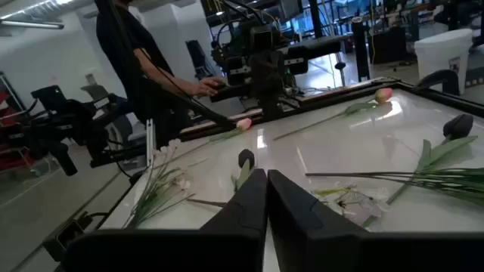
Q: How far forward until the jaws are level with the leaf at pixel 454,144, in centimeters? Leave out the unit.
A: 24.0
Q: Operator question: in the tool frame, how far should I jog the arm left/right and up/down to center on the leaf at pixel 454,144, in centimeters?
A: right by 30.2 and down by 8.1
